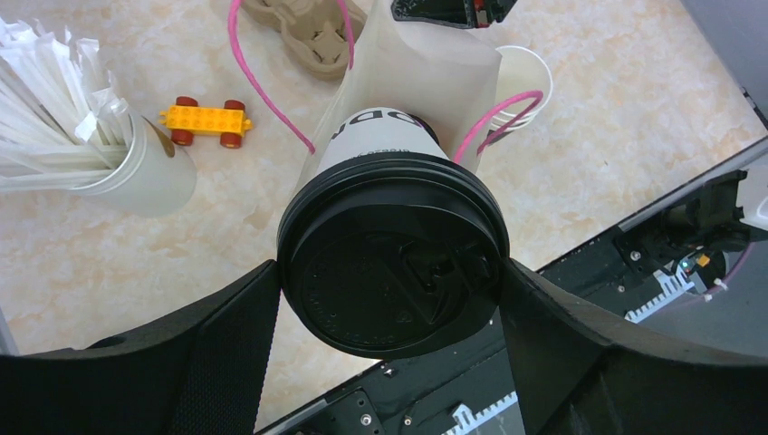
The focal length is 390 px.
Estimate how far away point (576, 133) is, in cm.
59.8
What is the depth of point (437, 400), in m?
0.505
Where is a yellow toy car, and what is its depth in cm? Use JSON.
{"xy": [190, 120], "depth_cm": 51.3}
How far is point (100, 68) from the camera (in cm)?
32.3
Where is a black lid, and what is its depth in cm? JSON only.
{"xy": [393, 239], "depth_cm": 13.0}
